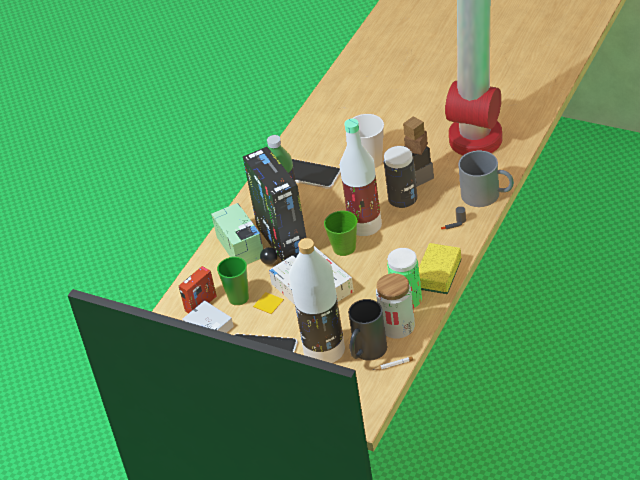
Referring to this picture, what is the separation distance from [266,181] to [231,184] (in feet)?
4.740

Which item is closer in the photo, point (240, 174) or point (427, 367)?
point (427, 367)

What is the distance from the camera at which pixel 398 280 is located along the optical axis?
10.645 ft

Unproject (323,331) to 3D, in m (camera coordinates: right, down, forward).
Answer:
(0.007, 0.187, 3.210)

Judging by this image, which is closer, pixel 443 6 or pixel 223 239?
pixel 223 239

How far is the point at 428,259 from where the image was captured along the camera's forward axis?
3.414 m

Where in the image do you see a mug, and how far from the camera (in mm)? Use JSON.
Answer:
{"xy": [367, 330], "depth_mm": 3208}

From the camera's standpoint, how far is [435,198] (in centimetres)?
360.8

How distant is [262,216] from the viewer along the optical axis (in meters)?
3.516

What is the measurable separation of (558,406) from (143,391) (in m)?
1.262

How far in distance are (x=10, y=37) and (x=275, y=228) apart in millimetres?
2418

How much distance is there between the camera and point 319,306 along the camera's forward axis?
3.159 meters

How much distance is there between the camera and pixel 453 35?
4.048m

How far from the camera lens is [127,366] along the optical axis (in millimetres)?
3223

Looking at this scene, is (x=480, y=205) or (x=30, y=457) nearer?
(x=480, y=205)

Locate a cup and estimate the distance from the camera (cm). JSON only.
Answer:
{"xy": [234, 279], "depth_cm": 336.6}

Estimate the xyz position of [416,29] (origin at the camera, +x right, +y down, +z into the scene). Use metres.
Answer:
(0.252, -0.549, 4.086)

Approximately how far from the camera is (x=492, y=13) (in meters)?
4.097

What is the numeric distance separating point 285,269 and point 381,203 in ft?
1.056
